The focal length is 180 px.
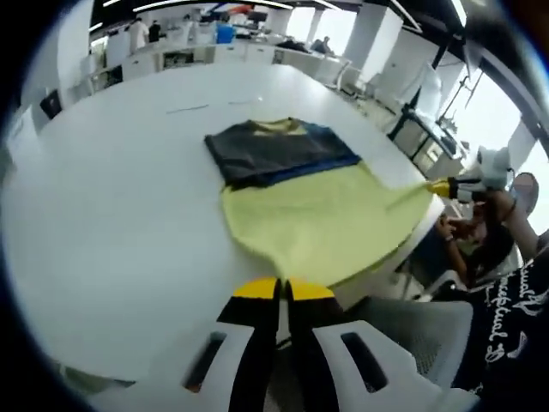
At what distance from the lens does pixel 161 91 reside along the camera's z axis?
1.540ft

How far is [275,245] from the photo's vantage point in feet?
0.794

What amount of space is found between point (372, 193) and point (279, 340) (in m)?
0.326

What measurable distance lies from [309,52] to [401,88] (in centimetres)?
301.6

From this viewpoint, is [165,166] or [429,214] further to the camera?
[429,214]

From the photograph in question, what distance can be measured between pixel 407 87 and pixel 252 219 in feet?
17.031

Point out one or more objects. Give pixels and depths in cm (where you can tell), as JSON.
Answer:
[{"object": "white table", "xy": [103, 215]}, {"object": "yellow garment", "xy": [322, 219], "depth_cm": 28.6}]

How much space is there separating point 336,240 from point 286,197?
0.357 ft

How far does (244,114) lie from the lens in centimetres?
43.9

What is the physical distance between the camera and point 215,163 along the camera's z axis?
1.033 ft

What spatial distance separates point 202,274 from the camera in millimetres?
203

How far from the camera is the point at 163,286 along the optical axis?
17.9 centimetres

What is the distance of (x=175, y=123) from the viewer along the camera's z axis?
0.366 metres

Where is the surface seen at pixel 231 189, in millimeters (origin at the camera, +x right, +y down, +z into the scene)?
(-81, -22, 287)

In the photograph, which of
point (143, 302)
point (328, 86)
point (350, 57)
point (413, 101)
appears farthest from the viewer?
point (350, 57)

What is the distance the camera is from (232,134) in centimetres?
36.7

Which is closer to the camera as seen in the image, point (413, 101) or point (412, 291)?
point (413, 101)

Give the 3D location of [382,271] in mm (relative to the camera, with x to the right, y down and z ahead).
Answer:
(171, 116, 259)
